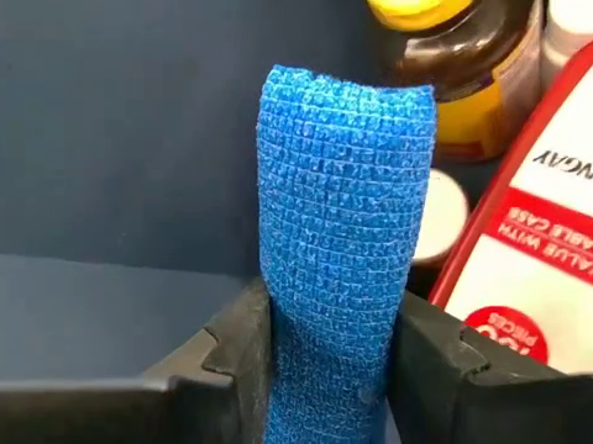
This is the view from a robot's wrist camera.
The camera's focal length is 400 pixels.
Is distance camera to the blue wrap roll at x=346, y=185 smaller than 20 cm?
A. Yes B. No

A.

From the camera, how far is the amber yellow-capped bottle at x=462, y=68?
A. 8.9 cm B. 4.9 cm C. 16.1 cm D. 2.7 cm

C.

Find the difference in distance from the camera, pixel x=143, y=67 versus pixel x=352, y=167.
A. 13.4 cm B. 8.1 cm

B.

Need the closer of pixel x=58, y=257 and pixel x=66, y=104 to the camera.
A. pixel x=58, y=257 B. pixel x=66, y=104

B.

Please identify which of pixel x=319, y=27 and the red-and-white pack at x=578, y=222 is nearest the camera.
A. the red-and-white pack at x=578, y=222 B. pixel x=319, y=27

A.

